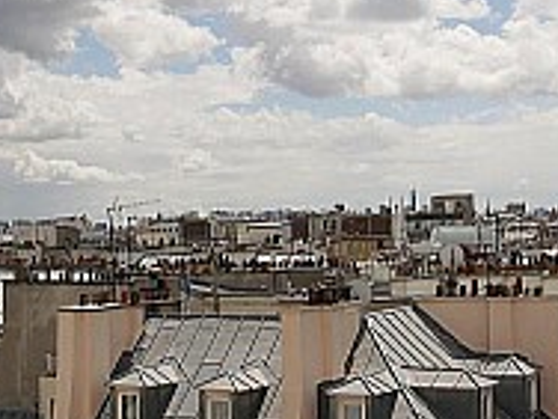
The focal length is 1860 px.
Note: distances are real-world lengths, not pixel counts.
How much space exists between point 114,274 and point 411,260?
15.2 m

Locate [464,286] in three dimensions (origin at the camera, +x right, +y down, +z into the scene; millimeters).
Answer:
(4030, 1707, 41191)

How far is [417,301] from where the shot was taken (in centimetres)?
3477

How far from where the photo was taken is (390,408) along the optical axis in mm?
28893

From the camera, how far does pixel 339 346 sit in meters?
30.1

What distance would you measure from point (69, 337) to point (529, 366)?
7568 millimetres

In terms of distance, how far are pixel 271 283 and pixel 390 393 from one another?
22.4 meters

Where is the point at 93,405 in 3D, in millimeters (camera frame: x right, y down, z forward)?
(-2877, 3179, 31741)

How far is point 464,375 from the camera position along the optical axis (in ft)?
98.2

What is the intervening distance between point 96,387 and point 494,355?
6.67 metres

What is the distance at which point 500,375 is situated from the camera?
101 ft

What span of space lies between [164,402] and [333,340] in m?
3.00

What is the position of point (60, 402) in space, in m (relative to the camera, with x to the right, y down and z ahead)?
(-3.37, 3.11, 31.70)

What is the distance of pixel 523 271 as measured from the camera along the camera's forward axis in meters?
42.9

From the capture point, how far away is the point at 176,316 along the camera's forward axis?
33.4 m

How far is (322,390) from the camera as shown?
2940cm

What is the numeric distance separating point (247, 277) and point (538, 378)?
2135 centimetres

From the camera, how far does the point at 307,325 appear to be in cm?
2965
